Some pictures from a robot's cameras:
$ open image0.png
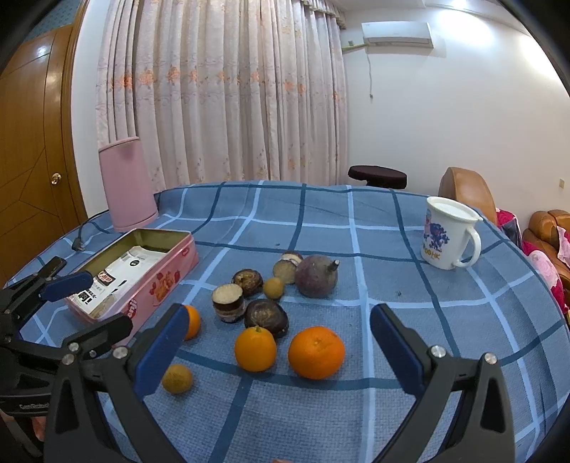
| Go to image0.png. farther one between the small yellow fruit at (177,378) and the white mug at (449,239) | the white mug |
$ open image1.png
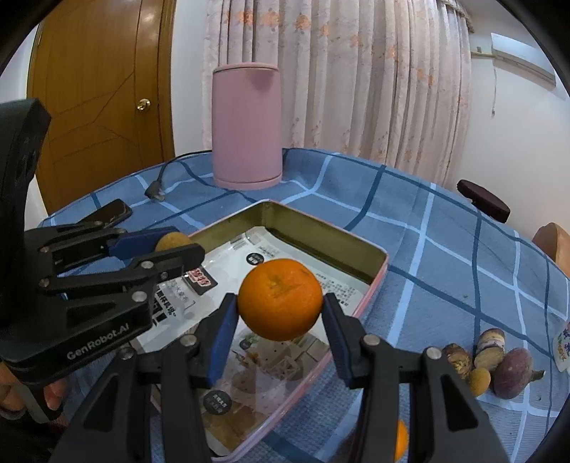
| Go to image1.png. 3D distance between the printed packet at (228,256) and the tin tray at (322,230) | 10 centimeters |
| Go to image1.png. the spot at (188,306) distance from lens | 17 centimeters |
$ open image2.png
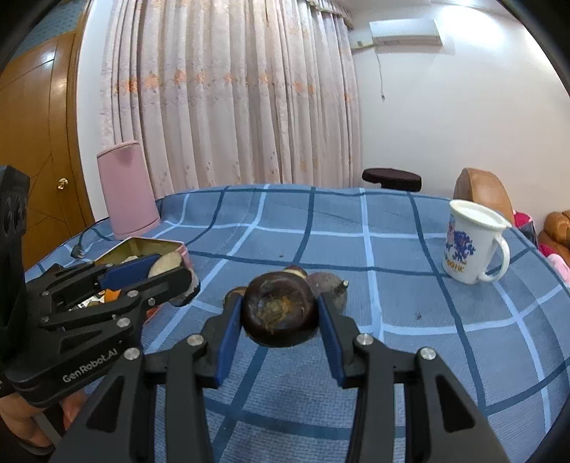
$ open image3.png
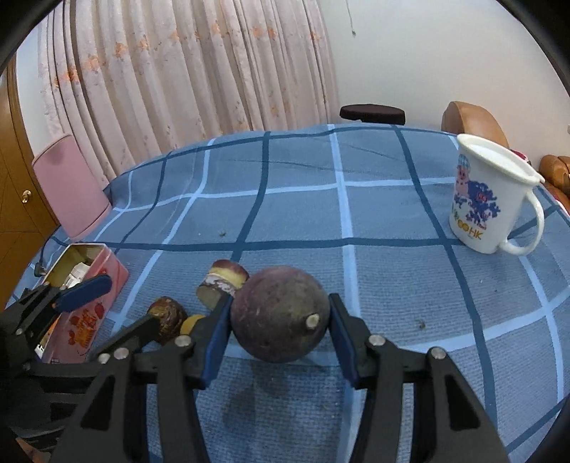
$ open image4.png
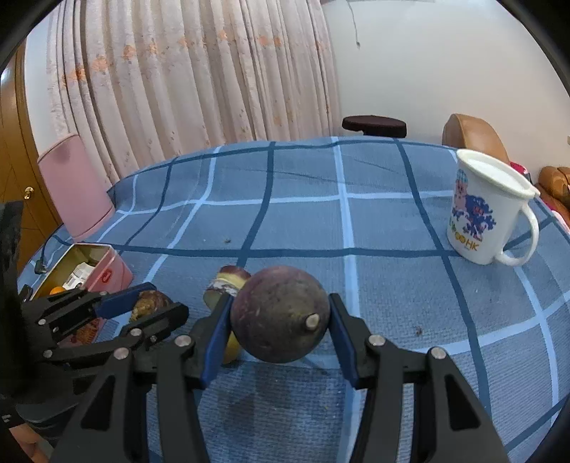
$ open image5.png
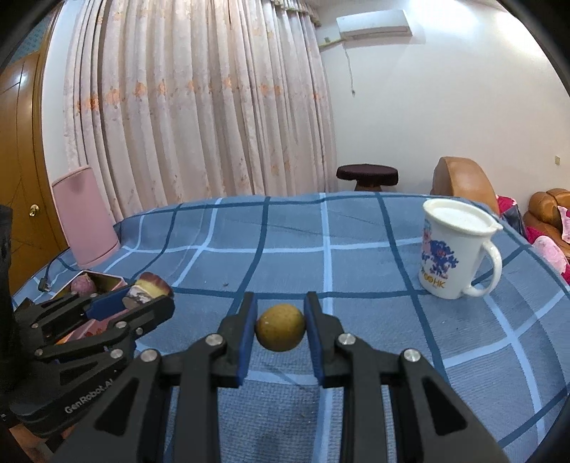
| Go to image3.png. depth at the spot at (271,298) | 9 centimeters |
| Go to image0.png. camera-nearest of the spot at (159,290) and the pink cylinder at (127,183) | the spot at (159,290) |
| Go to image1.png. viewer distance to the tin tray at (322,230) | 21 centimeters |
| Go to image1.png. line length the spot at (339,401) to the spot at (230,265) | 16 centimeters |
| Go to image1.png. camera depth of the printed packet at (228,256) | 22 centimeters |
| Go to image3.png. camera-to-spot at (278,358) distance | 9 centimeters |
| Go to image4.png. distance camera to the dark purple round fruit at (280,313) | 9 centimeters |
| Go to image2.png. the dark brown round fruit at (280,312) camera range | 11 centimeters |
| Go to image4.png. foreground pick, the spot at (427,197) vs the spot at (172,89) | the spot at (427,197) |
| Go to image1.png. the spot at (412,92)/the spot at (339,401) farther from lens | the spot at (412,92) |
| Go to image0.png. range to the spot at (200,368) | 17 centimeters |
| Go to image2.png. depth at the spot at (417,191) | 171 centimeters |
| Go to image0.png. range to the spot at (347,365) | 17 centimeters |
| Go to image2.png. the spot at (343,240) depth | 35 centimeters |
